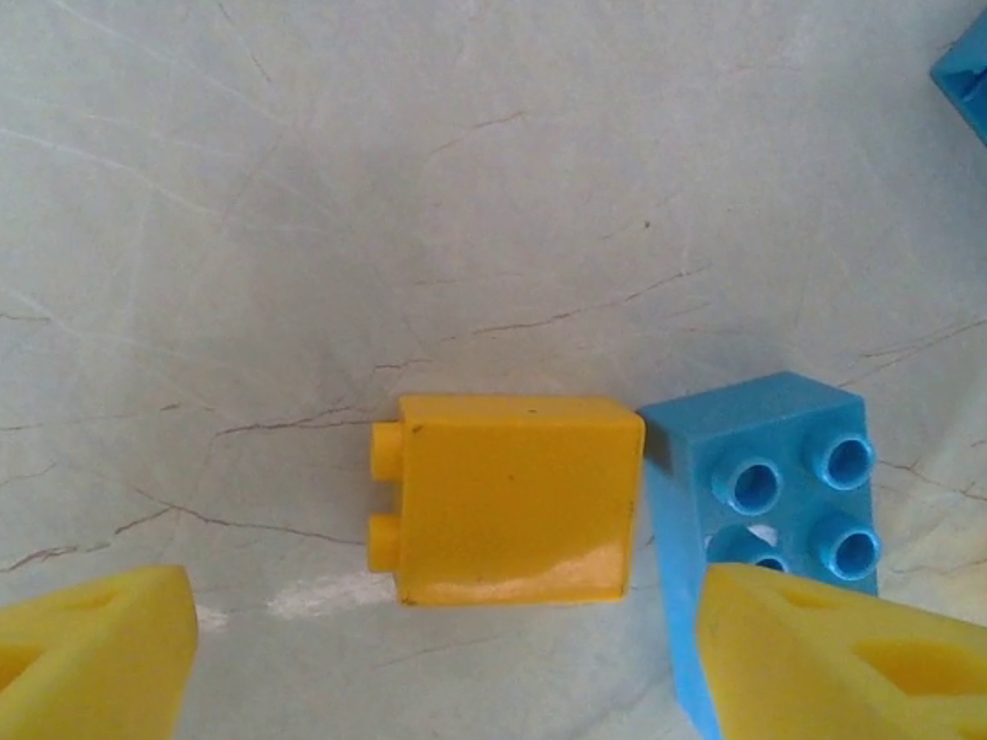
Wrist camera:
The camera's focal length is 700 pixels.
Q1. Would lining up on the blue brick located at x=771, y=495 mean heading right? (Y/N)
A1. Y

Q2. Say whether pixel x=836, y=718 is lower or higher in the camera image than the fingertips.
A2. In the camera image, pixel x=836, y=718 appears lower than the fingertips.

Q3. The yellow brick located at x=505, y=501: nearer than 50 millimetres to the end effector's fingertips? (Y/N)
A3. Y

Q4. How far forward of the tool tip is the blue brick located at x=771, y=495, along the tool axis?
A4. Still 0.7 inches.

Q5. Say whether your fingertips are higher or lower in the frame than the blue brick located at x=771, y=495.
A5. In the frame, the fingertips appear lower than the blue brick located at x=771, y=495.

